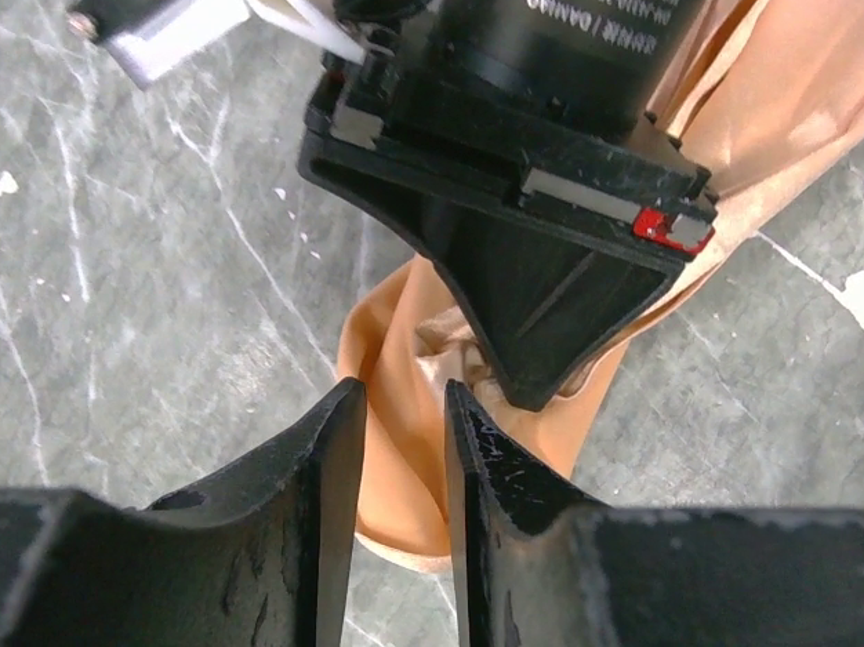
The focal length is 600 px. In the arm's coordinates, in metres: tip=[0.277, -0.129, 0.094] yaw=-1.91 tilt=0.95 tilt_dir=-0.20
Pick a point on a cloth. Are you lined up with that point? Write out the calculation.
Cloth: pixel (805, 60)
Where the gripper would land if lowered vertically: (455, 375)
Error right in the image ≈ 0.110 m
Error up in the image ≈ 0.097 m
Image right, in the arm's axes = (cos(yaw), sin(yaw)) = (cos(-1.91), sin(-1.91)) = (-0.333, -0.943)
Image up, in the arm's axes = (-sin(yaw), cos(yaw)) = (0.943, -0.333)
Move = error right × image right + error up × image up = 0.110 × (-0.333, -0.943) + 0.097 × (0.943, -0.333) = (0.055, -0.136) m
Target = tip + move = (0.277, -0.129) + (0.055, -0.136) = (0.332, -0.265) m
Length of the move = √(0.055² + (-0.136)²) = 0.147 m
Lined up (within 0.02 m)? 0.147 ≥ 0.02, so no
